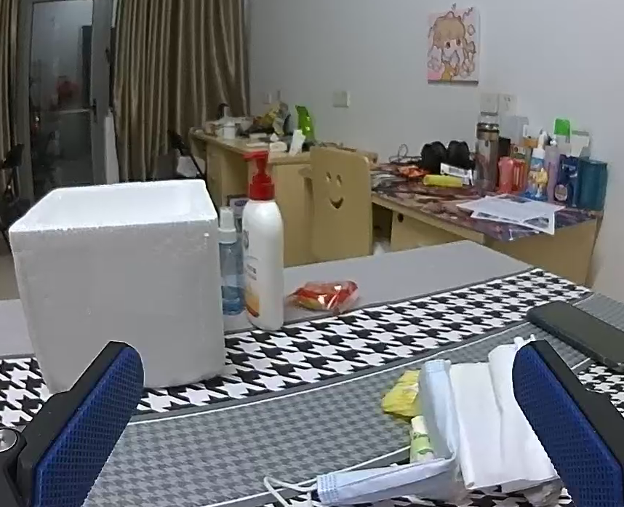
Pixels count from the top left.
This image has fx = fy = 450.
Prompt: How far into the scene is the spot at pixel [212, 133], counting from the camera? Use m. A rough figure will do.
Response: approx. 3.00 metres

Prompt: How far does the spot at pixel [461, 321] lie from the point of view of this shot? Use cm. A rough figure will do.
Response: approx. 52 centimetres

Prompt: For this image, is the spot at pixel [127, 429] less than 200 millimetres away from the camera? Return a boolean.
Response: false

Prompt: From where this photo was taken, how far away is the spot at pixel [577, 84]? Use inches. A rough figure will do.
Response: approx. 44 inches

